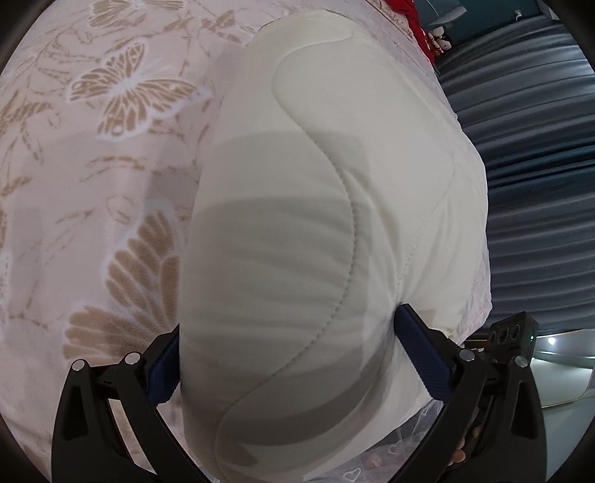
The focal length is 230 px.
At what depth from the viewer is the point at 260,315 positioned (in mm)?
71

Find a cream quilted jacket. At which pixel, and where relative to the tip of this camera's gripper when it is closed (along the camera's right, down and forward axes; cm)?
(316,208), offset (0.7, -4.6, -5.4)

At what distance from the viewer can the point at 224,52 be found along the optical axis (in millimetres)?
150

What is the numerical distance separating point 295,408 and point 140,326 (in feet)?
0.29

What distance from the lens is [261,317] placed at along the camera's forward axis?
0.231ft

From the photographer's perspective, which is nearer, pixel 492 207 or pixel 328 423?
pixel 328 423

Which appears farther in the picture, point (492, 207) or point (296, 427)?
point (492, 207)

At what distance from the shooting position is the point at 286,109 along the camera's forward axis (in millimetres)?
77

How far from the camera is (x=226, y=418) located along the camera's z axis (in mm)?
67

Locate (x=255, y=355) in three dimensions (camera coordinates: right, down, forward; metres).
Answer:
(-0.014, 0.038, 0.070)

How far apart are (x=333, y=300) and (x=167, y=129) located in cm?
14.2

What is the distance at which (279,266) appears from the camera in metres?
0.07

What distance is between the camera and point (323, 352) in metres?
0.08

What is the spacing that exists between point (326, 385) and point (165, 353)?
64 millimetres

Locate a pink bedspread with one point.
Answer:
[93,208]

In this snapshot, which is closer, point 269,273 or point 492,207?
point 269,273

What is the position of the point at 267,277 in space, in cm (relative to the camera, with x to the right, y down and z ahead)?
(-0.9, 1.2, 7.2)

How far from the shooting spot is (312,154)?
0.256ft

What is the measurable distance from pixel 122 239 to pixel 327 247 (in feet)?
0.35
